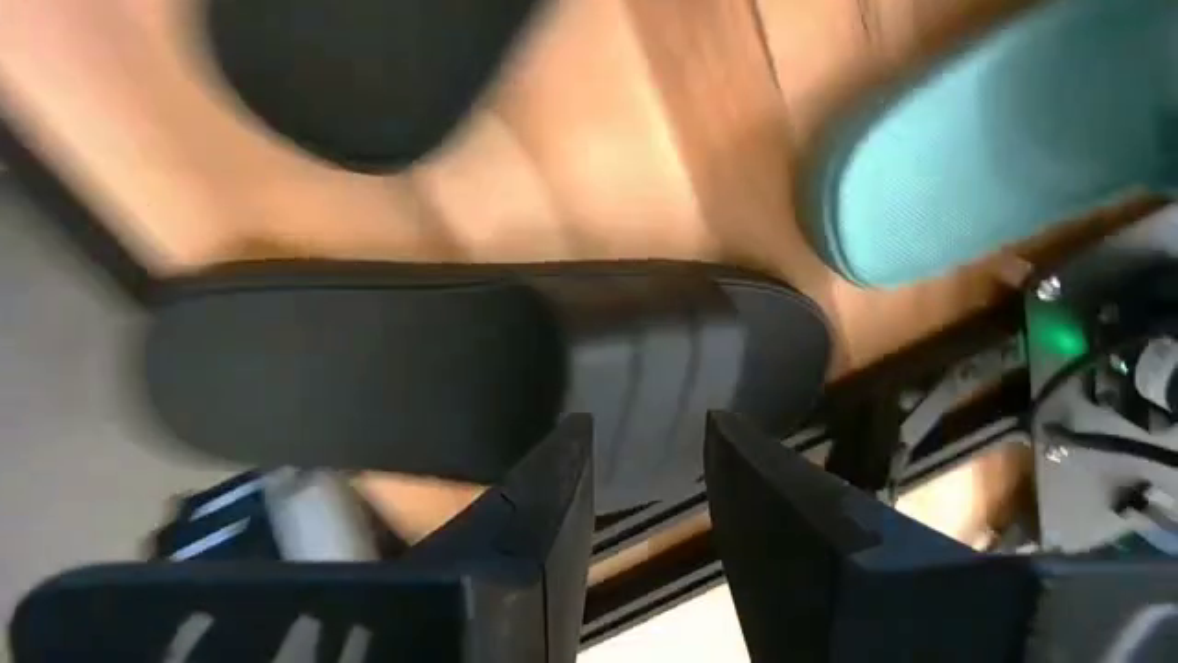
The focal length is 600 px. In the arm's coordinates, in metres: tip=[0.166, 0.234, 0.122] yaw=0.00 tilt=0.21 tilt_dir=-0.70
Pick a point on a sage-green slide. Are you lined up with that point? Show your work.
Sage-green slide: at (1027, 131)
Where the gripper would land: (572, 218)
Offset right in the image ~ 0.178 m
Offset up in the image ~ 0.029 m
Image right, in the arm's axes = (cos(yaw), sin(yaw)) = (cos(0.00), sin(0.00)) = (1.000, 0.000)
Image up, in the arm's axes = (-sin(yaw), cos(yaw)) = (0.000, 1.000)
Move = offset right * image right + offset up * image up = 0.178 * (1.000, 0.000) + 0.029 * (0.000, 1.000) = (0.178, 0.029) m
Target = tip + move = (0.166, 0.234) + (0.178, 0.029) = (0.344, 0.263) m
Length of the move = sqrt(0.178**2 + 0.029**2) = 0.180 m
Lined up (within 0.02 m)? 0.180 >= 0.02, so no
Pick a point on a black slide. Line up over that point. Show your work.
Black slide: at (394, 367)
Where the gripper would land: (572, 218)
Offset right in the image ~ -0.071 m
Offset up in the image ~ -0.052 m
Image right, in the arm's axes = (cos(yaw), sin(yaw)) = (cos(0.00), sin(0.00)) = (1.000, 0.000)
Image up, in the arm's axes = (-sin(yaw), cos(yaw)) = (0.000, 1.000)
Move = offset right * image right + offset up * image up = -0.071 * (1.000, 0.000) + (-0.052) * (0.000, 1.000) = (-0.071, -0.052) m
Target = tip + move = (0.166, 0.234) + (-0.071, -0.052) = (0.095, 0.182) m
Length of the move = sqrt((-0.071)**2 + (-0.052)**2) = 0.088 m
Lined up already (within 0.02 m)? 0.088 >= 0.02, so no
